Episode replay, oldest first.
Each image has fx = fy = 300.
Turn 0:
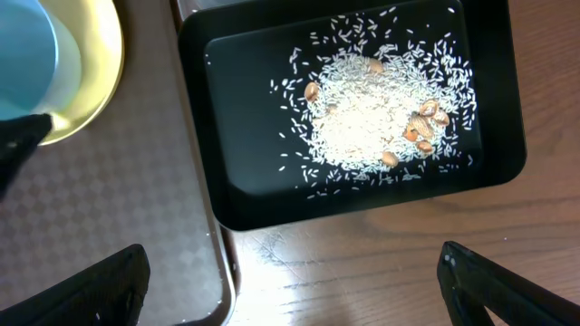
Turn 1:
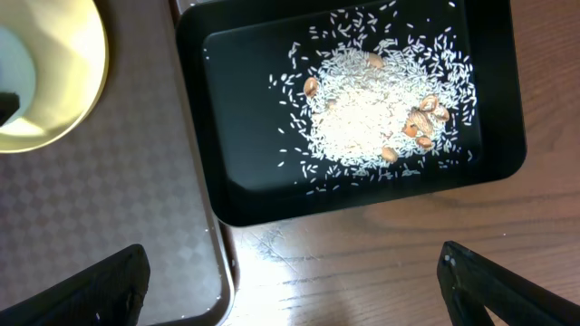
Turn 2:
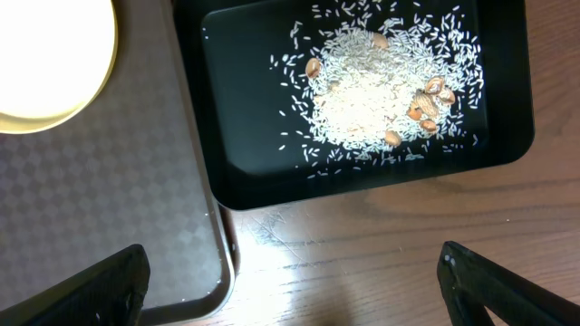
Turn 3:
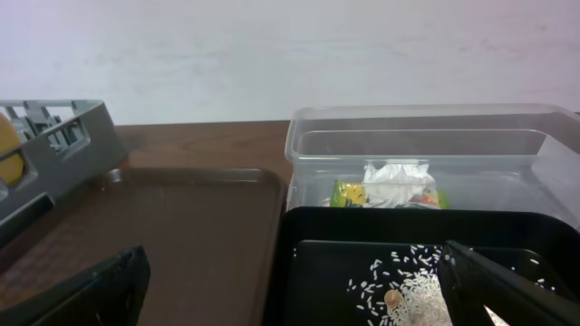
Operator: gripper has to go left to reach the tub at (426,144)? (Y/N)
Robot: N
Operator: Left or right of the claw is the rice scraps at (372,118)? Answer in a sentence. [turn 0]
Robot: I'm going with right.
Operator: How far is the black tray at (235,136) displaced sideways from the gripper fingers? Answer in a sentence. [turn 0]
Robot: That's 0.051m left.
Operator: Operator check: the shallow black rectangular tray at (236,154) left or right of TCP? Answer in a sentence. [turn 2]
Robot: I'm going with left.
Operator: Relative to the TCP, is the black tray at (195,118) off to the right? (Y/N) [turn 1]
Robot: N
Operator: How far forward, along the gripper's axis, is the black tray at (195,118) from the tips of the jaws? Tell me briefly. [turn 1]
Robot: Approximately 0.176m.
